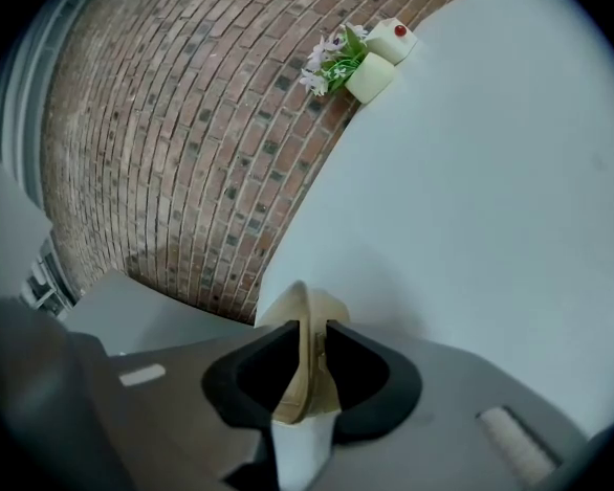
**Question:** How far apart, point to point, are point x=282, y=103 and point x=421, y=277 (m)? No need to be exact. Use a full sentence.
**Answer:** As the crow flies, point x=282, y=103 to point x=421, y=277 is 0.51 m.

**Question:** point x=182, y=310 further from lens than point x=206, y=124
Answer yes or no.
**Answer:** yes

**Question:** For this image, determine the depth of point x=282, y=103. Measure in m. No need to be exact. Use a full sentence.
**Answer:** The depth of point x=282, y=103 is 0.35 m.

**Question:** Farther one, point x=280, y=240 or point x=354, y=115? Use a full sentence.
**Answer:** Depth comparison of point x=280, y=240 and point x=354, y=115: the farther is point x=280, y=240.

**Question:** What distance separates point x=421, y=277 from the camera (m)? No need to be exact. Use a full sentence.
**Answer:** The camera is separated from point x=421, y=277 by 0.10 m.

